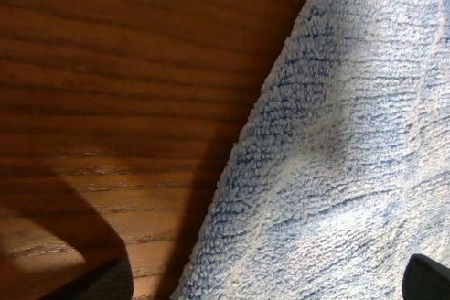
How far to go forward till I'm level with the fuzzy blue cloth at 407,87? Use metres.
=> 0.086m
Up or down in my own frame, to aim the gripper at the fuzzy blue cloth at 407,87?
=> up
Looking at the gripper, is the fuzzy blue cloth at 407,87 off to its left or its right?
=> right
